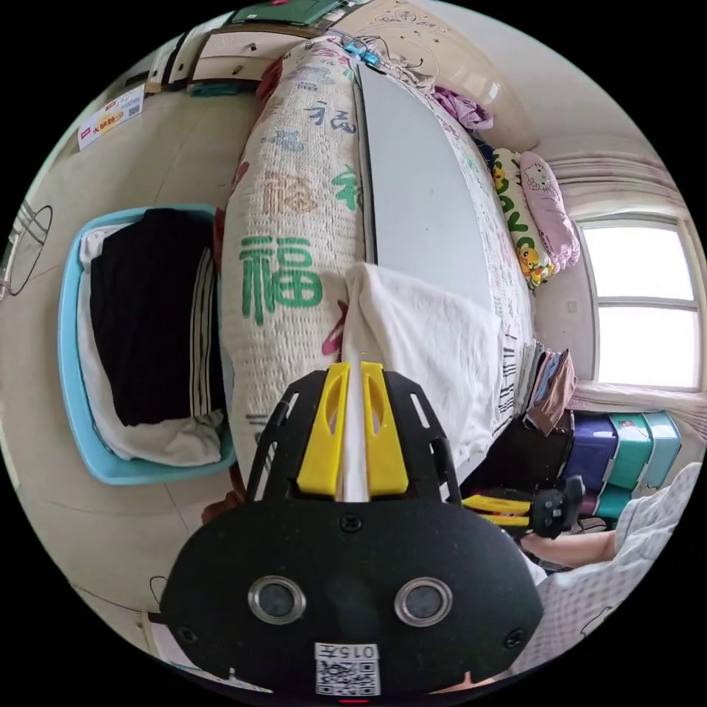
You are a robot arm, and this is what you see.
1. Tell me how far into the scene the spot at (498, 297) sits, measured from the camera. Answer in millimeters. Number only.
531
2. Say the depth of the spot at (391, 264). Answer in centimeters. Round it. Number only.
24
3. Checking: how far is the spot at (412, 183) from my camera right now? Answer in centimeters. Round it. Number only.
28
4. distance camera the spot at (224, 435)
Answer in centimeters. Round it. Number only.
34
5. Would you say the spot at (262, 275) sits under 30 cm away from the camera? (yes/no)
Yes
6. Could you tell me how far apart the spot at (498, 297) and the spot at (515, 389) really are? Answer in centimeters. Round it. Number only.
42
